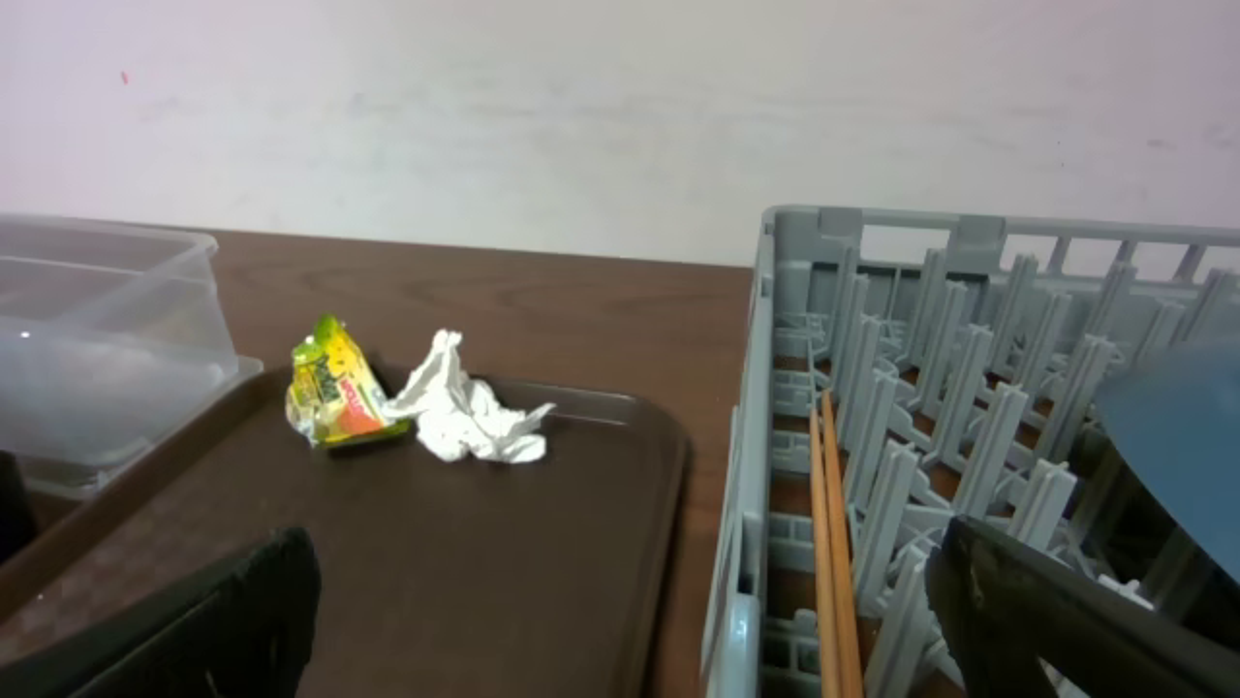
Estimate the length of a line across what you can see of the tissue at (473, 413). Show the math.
Real span ≈ 8.8 cm
Edges: (415, 369), (533, 459)
Span in pixels = √((533 - 415)² + (459 - 369)²) = 148 px
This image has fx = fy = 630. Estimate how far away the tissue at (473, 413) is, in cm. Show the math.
Depth = focal length × real span / span in pixels = 630 × 8.8 / 148 = 37.5 cm
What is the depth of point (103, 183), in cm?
72.5
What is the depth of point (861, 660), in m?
0.24
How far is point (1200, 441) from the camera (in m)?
0.20
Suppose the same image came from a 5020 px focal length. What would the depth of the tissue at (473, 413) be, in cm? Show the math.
Depth = focal length × real span / span in pixels = 5020 × 8.8 / 148 = 298.5 cm
